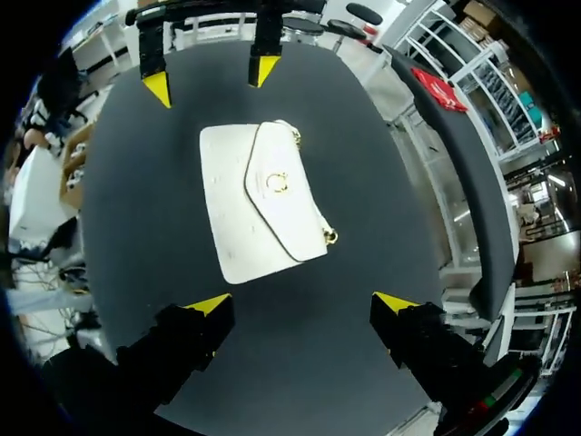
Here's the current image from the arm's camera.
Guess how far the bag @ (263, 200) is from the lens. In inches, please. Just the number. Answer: 8.4
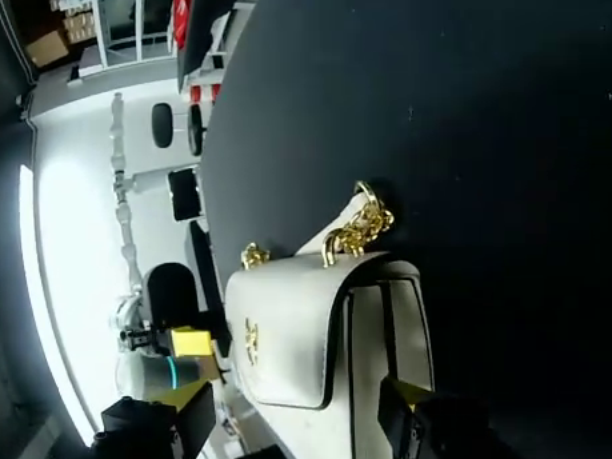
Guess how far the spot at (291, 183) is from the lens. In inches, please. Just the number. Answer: 9.0
